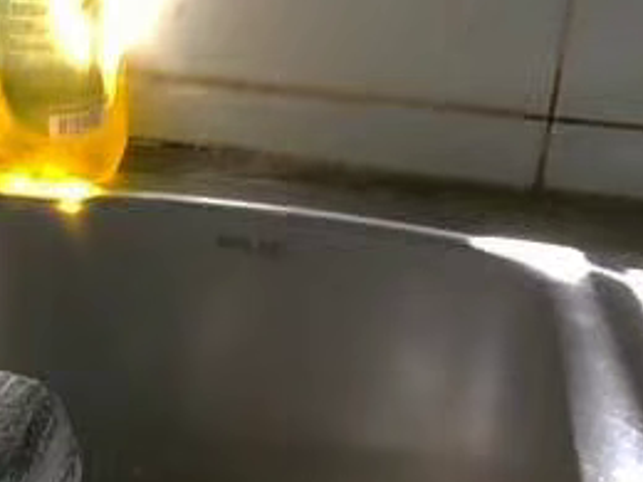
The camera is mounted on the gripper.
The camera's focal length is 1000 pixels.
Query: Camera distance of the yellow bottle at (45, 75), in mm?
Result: 415 millimetres
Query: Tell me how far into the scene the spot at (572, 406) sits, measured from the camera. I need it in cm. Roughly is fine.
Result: 40 centimetres
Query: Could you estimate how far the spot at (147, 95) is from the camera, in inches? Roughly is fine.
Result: 19 inches
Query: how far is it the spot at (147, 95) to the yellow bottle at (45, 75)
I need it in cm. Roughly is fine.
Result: 8 centimetres
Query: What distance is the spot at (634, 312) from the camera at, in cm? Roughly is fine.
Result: 38 centimetres
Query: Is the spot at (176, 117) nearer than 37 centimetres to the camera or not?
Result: No
